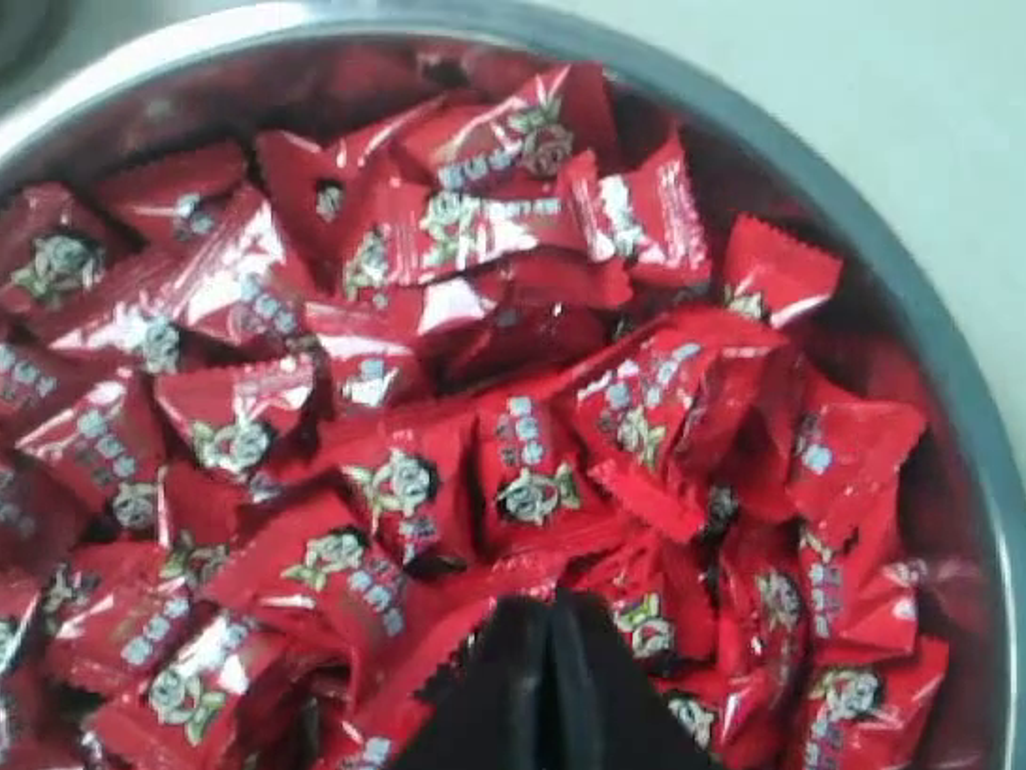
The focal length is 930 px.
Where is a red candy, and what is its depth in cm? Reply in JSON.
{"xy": [170, 198], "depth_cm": 18.5}
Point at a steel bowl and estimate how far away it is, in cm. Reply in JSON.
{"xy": [245, 70], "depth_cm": 17.7}
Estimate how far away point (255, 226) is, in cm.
18.6
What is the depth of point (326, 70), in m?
0.180
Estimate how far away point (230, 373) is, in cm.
18.6
